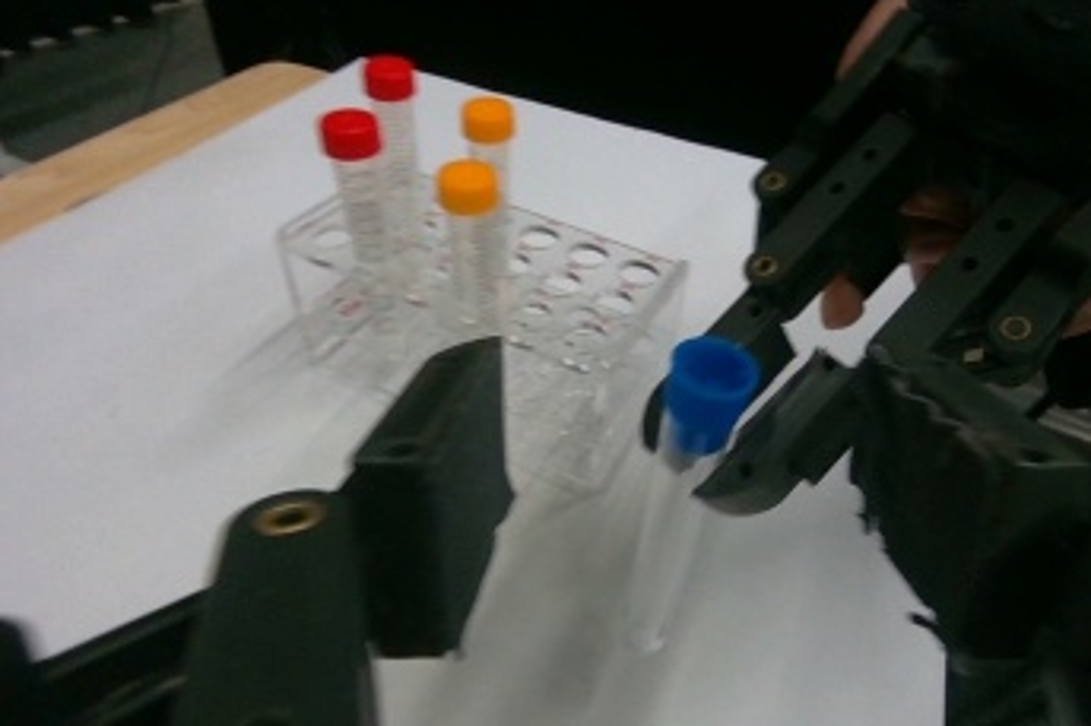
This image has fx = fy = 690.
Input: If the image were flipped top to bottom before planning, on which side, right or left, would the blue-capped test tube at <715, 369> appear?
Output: Right
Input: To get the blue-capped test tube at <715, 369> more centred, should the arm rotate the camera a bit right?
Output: Yes
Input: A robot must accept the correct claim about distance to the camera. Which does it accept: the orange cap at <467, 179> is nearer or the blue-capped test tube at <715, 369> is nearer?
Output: The blue-capped test tube is nearer
